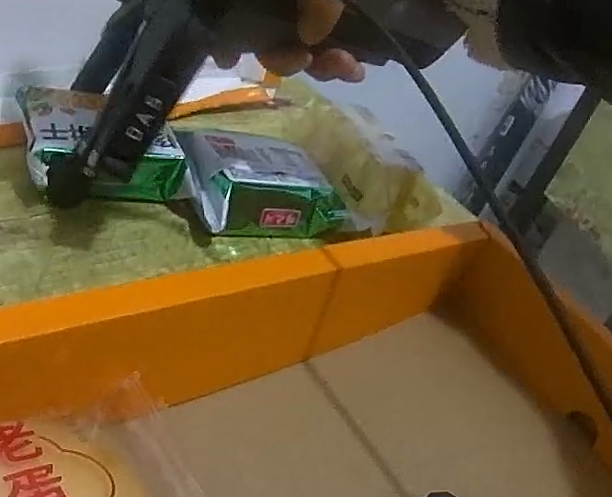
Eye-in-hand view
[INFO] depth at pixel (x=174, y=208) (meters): 0.38
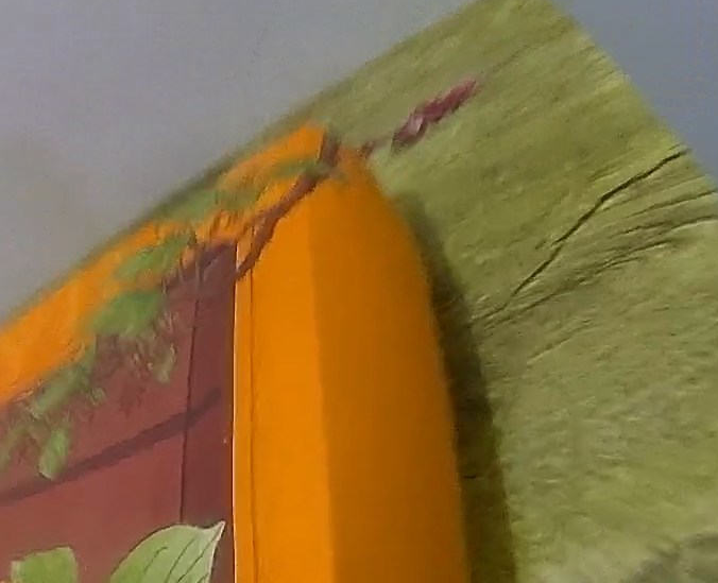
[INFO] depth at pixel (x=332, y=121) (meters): 0.38
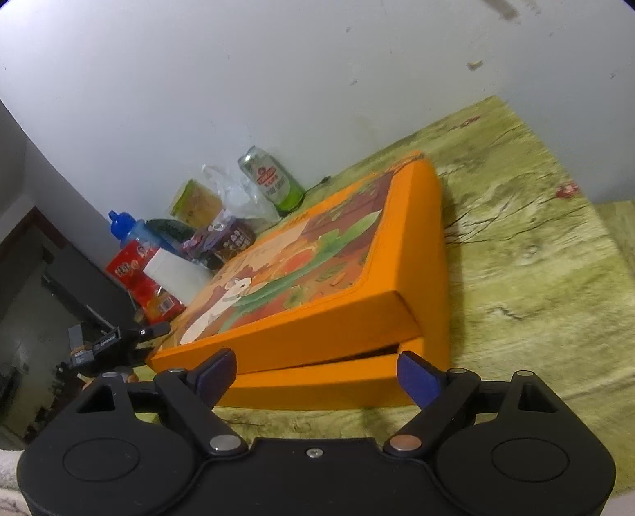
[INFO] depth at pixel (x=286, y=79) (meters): 0.54
